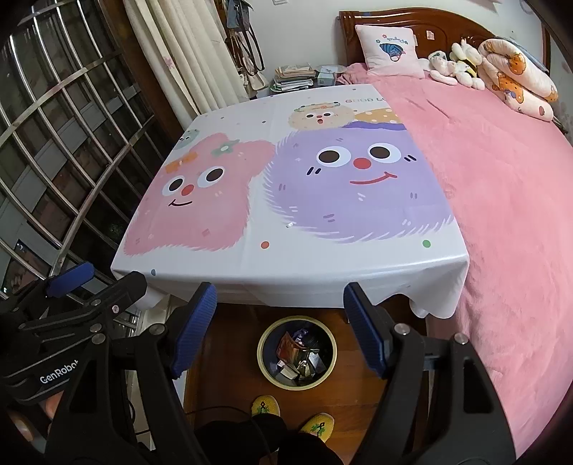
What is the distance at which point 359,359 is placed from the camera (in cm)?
78.3

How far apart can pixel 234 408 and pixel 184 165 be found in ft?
3.40

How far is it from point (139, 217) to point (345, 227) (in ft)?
1.76

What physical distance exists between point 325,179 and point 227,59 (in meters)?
1.05

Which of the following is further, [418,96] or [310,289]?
[418,96]

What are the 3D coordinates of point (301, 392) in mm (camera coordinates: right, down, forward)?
(78, 719, 745)

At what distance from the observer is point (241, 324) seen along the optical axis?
3.277 feet

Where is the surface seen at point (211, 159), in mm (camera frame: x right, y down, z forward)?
(-207, -188, 596)

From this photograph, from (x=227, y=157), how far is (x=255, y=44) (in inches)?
47.26

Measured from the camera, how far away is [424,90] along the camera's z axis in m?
0.91

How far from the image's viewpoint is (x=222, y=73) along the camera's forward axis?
95.4 cm

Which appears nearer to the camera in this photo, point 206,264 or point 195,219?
point 206,264

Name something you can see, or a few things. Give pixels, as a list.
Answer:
- pink bed (501, 178)

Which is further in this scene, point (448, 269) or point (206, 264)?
point (206, 264)

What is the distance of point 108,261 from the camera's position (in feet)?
2.45

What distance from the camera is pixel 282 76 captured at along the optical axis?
1266mm

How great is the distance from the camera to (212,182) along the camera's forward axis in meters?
0.53

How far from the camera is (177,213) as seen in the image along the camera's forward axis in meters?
0.49
